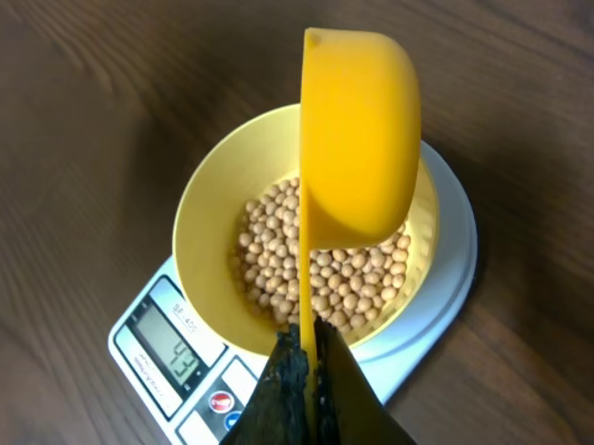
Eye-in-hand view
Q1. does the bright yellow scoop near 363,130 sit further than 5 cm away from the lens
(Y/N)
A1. Y

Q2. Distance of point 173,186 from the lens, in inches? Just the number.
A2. 12.3

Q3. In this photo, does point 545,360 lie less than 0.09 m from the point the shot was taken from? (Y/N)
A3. N

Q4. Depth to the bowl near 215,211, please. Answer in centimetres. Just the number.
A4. 20.8

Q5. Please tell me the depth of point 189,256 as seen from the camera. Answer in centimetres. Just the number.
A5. 18.9

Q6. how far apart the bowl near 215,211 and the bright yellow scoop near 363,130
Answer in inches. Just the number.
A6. 4.7

